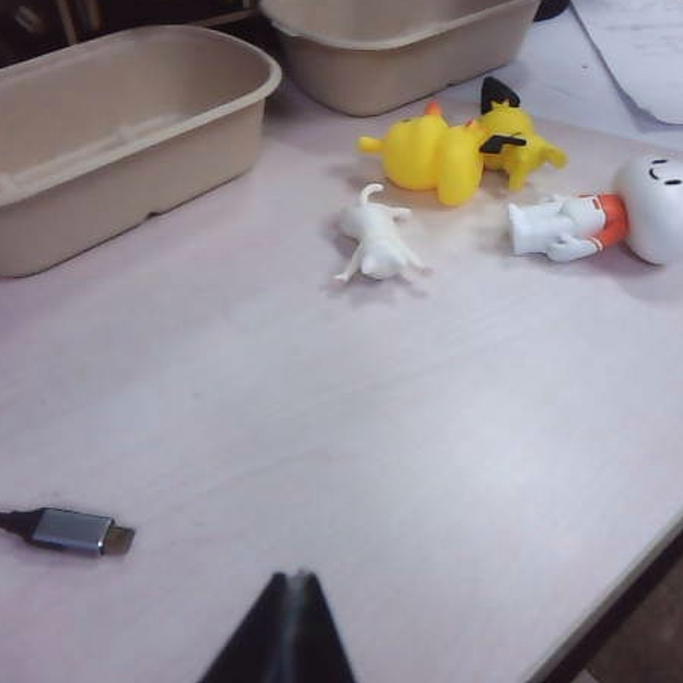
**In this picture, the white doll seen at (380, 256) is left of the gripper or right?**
right

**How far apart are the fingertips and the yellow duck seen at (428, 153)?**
27 centimetres

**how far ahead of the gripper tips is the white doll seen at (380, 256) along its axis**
21 centimetres

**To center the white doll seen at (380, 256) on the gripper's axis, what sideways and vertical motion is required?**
right: 1 centimetre; down: 4 centimetres

